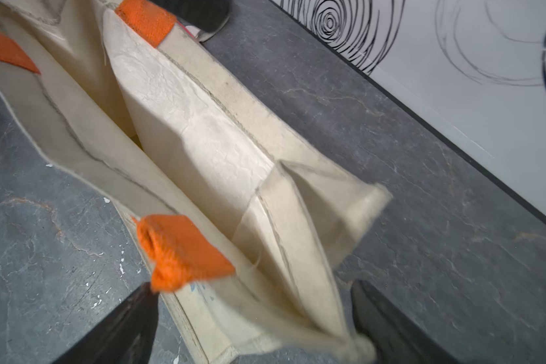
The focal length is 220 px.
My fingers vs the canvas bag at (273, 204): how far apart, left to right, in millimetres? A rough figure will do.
right by 9 mm

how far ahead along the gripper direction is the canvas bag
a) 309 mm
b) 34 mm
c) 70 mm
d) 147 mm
b

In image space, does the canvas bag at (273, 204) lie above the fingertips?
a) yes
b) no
a

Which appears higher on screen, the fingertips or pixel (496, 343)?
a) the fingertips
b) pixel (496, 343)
a

